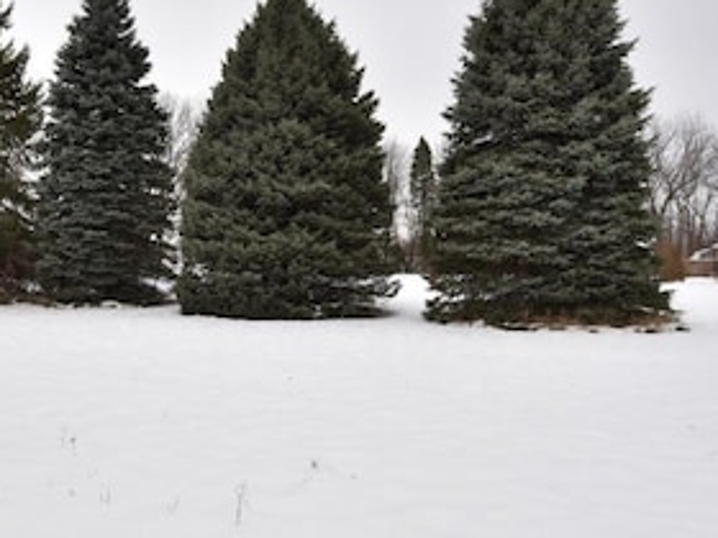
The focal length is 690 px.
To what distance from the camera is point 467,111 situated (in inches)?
532

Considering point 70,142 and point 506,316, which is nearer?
point 506,316

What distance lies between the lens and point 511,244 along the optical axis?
42.2 feet

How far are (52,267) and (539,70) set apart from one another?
1163cm

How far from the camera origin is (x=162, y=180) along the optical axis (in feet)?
55.3

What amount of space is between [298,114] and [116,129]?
5245mm

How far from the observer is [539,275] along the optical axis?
43.3 feet

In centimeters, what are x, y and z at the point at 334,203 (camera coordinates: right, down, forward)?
(-55, -133, 1412)

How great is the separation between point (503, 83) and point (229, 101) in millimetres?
5341

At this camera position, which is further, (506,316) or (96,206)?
(96,206)

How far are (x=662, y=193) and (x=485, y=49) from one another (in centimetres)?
5181

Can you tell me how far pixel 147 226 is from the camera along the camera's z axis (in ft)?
54.8

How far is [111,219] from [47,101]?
141 inches

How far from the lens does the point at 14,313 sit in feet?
46.0

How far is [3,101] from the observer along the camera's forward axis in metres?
17.1

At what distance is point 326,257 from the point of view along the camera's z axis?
46.2 ft

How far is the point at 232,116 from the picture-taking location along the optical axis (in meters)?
14.3

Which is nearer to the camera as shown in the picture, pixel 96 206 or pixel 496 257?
pixel 496 257

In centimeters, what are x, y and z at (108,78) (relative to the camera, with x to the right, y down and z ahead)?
(-624, -482, 1623)

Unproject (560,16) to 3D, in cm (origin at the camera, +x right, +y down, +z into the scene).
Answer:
(343, -450, 1318)

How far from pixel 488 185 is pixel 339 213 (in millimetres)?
2937
